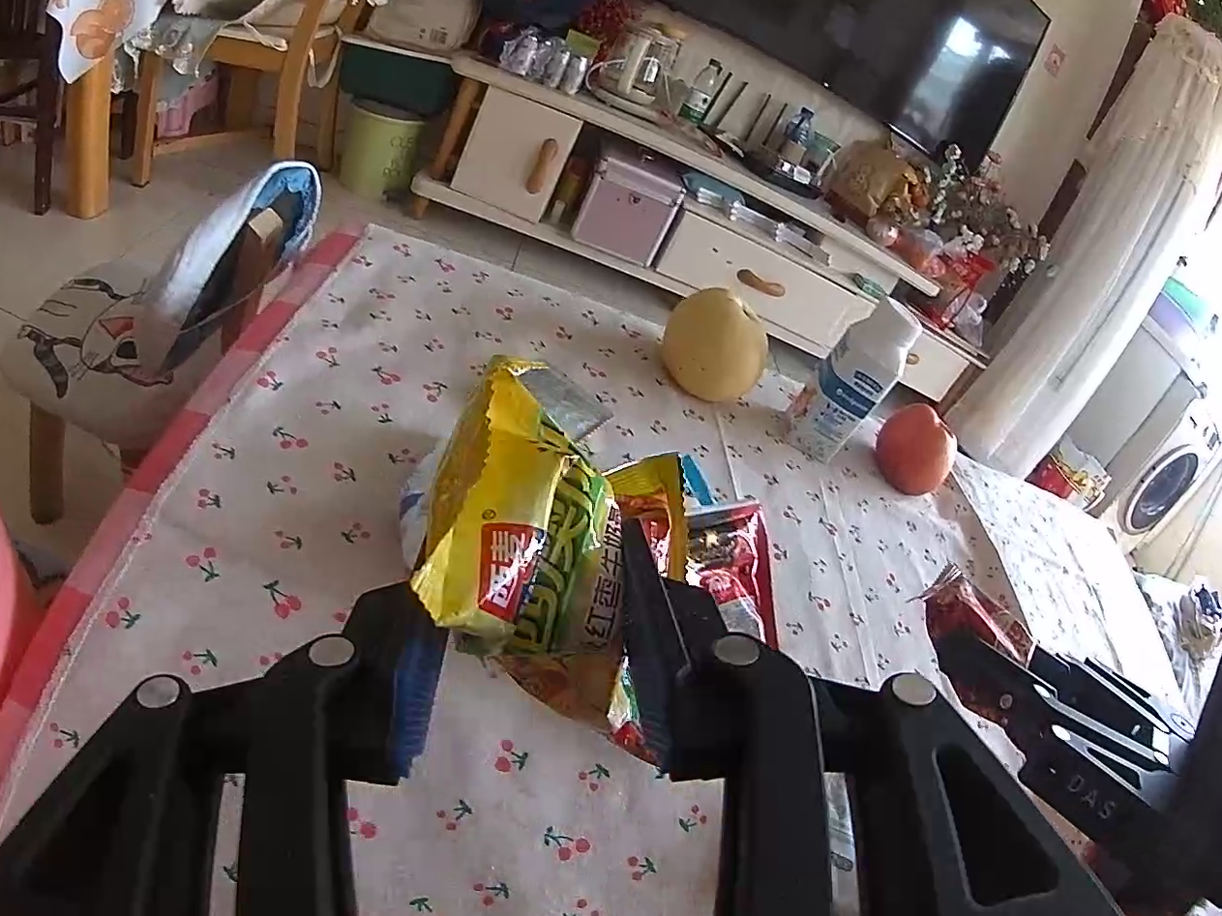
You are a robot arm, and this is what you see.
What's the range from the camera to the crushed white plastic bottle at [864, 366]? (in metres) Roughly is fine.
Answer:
About 0.39 m.
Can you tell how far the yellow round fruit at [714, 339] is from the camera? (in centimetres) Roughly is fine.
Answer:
Roughly 40 cm from the viewpoint.
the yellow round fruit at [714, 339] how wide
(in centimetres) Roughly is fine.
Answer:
I'd put it at 8 cm.
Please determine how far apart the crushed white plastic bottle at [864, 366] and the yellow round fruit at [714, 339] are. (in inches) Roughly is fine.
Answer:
Roughly 5 in in a straight line.
